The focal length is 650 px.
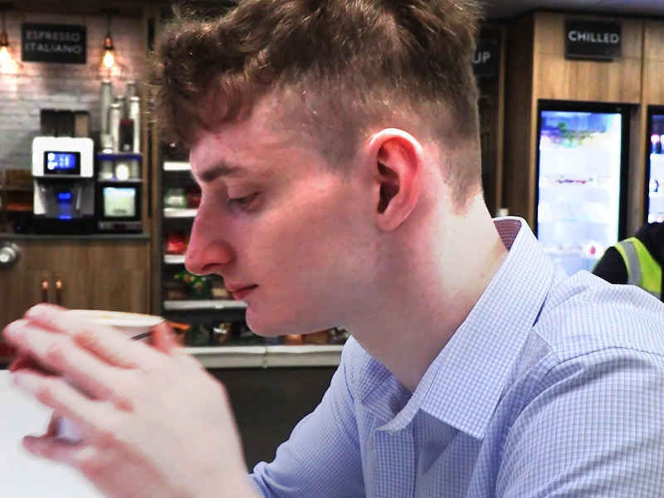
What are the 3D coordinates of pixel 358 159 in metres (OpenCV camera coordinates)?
(0.04, -0.12, 0.87)

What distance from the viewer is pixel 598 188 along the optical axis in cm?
609

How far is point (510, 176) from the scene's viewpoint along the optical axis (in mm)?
6023

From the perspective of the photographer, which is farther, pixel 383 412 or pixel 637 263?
pixel 637 263

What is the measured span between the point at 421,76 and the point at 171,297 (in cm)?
501

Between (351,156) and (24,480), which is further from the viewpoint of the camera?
(24,480)

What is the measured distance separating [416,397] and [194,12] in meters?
0.67

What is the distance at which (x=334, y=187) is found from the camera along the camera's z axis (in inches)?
34.0

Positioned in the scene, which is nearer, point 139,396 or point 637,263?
point 139,396

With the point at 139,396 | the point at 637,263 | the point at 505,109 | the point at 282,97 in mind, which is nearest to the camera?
the point at 139,396

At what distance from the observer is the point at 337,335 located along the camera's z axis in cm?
593

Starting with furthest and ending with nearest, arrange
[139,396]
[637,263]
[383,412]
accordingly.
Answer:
[637,263], [383,412], [139,396]

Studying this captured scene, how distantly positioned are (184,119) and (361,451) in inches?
26.0

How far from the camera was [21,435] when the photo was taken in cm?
140

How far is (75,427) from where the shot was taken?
56 centimetres

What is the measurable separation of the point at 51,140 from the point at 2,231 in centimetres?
112

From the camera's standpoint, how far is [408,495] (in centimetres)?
99

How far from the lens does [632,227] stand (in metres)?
5.90

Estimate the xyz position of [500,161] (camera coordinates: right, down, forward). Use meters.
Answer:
(1.56, -0.81, 6.03)

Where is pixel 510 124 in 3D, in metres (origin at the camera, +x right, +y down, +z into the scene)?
(1.65, -1.14, 6.00)

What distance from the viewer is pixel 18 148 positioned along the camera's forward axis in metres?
5.95

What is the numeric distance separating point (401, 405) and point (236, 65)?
0.59 metres

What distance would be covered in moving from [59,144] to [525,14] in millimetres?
4112
